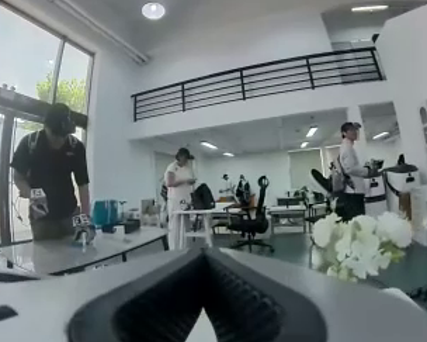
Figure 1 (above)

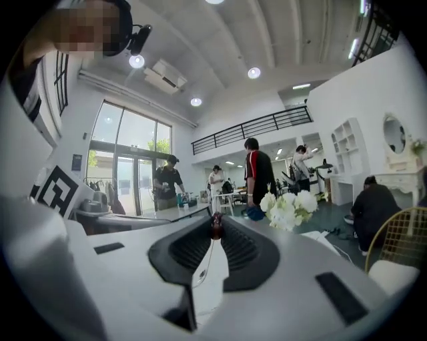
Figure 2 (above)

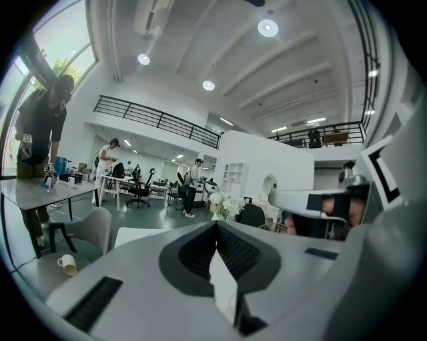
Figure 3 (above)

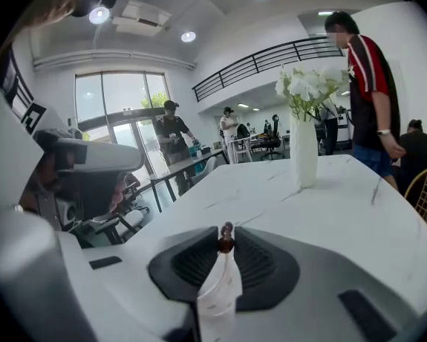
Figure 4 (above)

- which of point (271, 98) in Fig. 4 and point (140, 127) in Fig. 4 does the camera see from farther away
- Point (271, 98) in Fig. 4
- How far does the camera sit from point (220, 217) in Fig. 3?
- 0.43 m
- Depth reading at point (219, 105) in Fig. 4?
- 4.76 m
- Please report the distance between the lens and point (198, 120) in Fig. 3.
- 4.69 m
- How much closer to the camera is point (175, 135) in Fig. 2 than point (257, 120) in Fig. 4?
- 2.22 m
